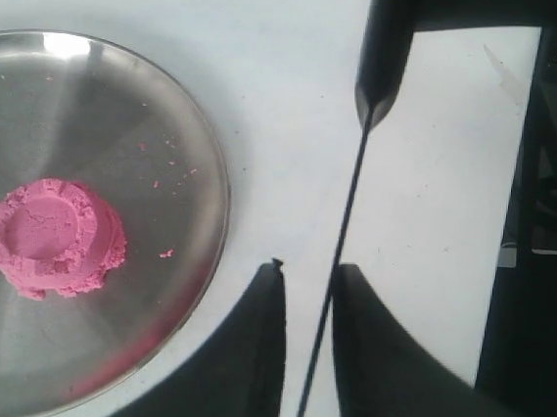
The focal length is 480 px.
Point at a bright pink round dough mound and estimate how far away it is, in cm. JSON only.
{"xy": [57, 235], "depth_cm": 29.5}
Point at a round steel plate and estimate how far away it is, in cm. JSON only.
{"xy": [85, 111], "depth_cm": 36.0}
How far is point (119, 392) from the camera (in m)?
0.299
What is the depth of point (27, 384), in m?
0.290
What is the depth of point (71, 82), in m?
0.365
